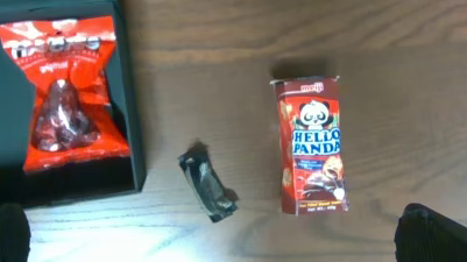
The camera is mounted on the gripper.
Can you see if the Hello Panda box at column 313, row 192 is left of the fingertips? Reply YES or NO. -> NO.
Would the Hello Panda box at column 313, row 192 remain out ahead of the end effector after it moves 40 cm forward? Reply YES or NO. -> NO.
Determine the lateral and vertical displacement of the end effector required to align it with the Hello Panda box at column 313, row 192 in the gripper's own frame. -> 10.5 cm right, 18.2 cm down.
